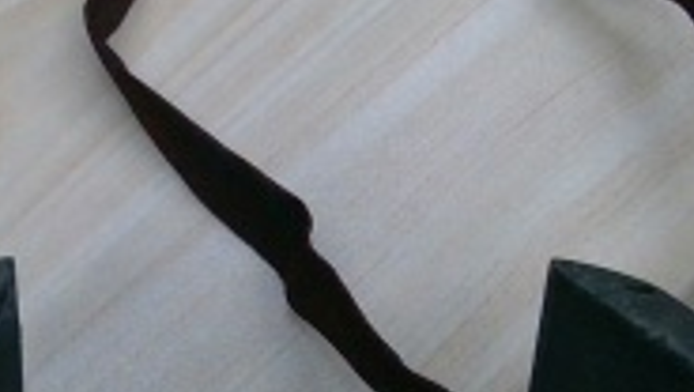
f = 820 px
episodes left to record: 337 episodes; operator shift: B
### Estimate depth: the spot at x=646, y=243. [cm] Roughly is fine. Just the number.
15

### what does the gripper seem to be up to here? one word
Grasping

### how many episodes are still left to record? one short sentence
There are 337 episodes left to record.

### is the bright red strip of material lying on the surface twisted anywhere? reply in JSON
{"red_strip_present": false, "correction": "the strip on the surface is very dark, black or dark brown, not bright red"}

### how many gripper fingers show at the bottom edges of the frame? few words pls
Two gripper fingers

